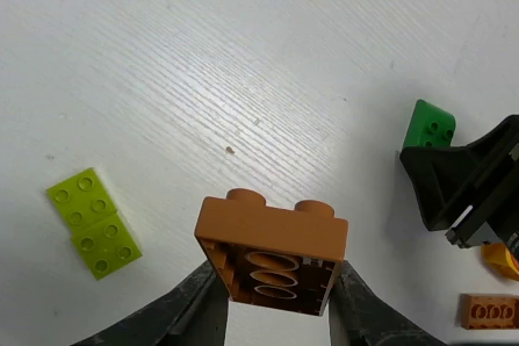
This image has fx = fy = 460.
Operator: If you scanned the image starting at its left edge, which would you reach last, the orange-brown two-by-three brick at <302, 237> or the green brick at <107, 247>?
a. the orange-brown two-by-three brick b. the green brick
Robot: a
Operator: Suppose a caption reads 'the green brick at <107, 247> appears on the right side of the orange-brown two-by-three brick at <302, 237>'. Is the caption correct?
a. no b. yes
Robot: a
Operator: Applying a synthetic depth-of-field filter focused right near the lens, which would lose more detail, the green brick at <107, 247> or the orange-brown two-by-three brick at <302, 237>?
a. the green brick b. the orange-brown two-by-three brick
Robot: a
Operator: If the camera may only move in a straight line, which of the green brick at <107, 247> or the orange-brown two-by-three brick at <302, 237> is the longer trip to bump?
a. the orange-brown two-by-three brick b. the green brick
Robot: b
